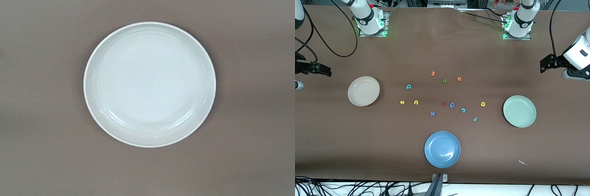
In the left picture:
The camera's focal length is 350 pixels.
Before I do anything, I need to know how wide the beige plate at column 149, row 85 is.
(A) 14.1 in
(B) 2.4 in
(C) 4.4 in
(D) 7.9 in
D
